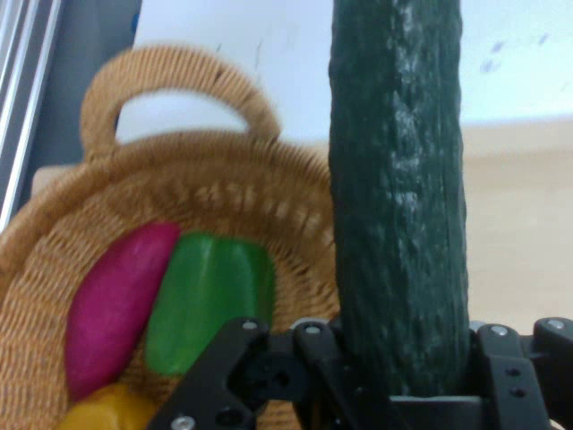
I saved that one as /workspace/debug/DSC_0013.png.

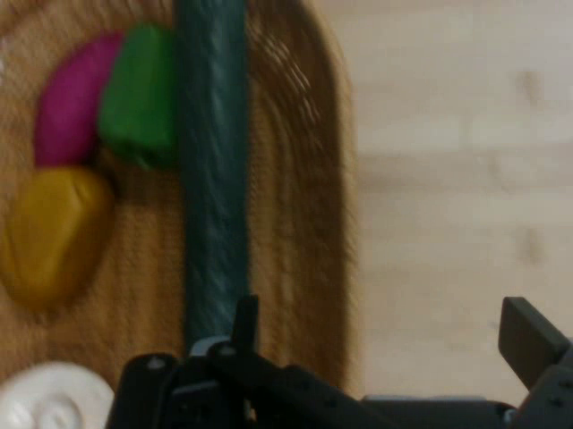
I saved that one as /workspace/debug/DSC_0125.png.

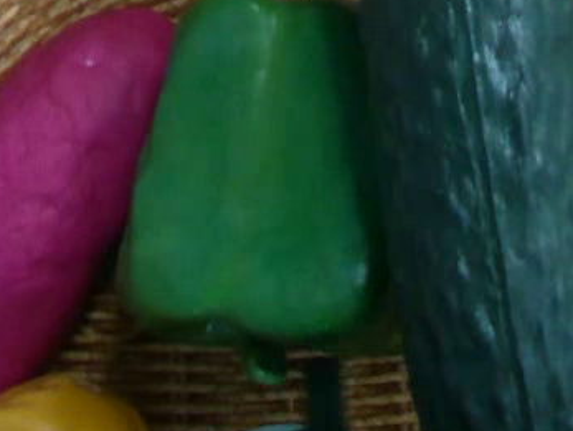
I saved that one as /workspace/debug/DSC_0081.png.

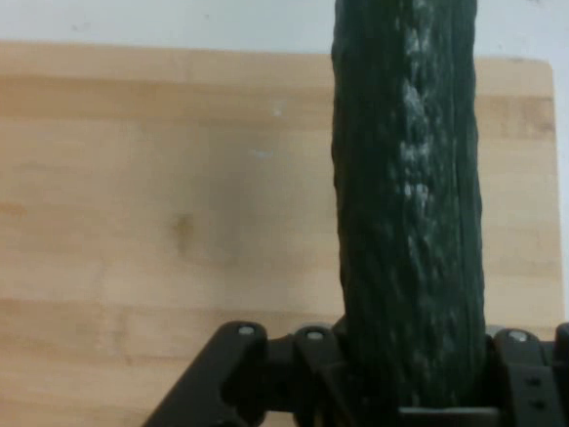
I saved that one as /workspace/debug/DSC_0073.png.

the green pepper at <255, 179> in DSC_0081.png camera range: 20.9 cm
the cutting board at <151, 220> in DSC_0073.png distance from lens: 29.9 cm
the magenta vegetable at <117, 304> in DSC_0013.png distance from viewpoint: 31.3 cm
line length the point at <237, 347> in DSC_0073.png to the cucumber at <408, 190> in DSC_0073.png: 5.1 cm
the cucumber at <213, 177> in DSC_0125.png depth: 27.4 cm
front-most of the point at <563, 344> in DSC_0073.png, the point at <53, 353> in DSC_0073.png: the point at <563, 344> in DSC_0073.png
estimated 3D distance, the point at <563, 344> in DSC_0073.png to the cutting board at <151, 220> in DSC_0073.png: 21.0 cm
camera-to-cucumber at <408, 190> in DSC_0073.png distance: 11.9 cm
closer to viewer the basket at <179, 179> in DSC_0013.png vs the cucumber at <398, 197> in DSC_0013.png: the cucumber
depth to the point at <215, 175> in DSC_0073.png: 30.2 cm
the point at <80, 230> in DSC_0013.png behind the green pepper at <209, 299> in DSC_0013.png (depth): 4.3 cm
